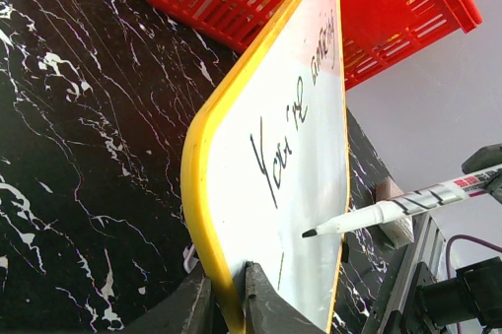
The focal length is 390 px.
Robot, is the whiteboard at (265, 158) under 7.4 cm from your finger tips? Answer yes or no.
yes

How far is the marker at (454, 190) in front of your fingers, counting only the direction they point? Answer in a sentence.
That'd be 3.4 cm.

how much to nudge the hand left or right for the marker at (454, 190)
Tell me briefly.
Around 9.6 cm to the right.

